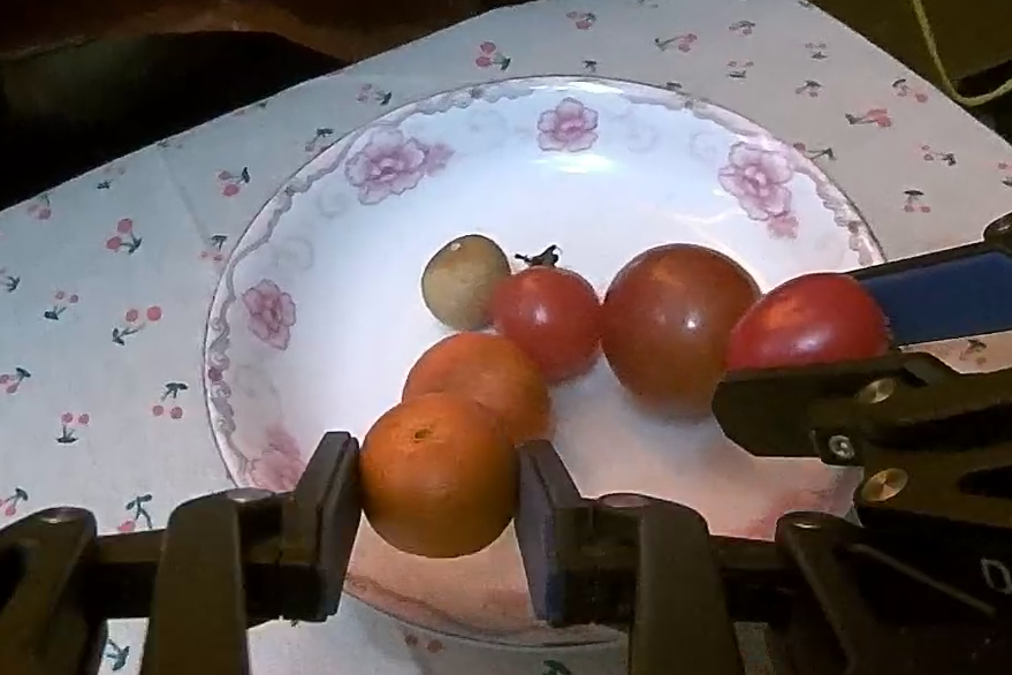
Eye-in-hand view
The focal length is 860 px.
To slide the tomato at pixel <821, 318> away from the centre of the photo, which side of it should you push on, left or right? left
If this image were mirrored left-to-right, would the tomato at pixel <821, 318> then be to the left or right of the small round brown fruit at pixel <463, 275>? left
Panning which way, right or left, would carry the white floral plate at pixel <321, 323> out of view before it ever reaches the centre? right
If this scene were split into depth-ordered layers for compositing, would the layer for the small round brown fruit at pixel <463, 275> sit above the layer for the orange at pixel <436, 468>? no
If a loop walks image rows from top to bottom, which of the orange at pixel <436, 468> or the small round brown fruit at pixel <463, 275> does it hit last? the orange
